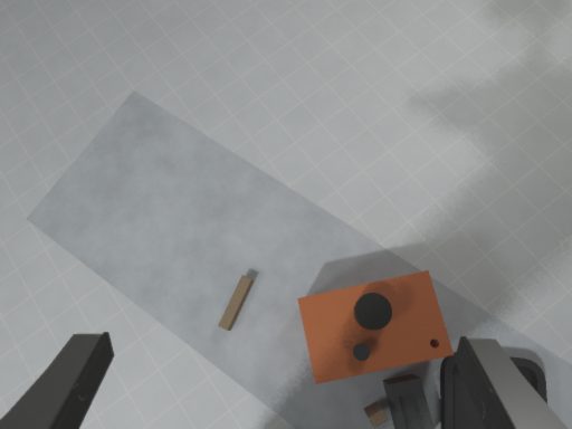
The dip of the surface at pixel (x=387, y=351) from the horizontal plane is 0°.
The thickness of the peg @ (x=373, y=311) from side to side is 3.2 centimeters.
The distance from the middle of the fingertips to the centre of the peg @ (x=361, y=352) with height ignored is 4.5 centimeters.
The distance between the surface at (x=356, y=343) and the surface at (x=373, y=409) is 7.7 centimeters.
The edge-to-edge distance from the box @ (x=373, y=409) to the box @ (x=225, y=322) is 16.1 centimeters.
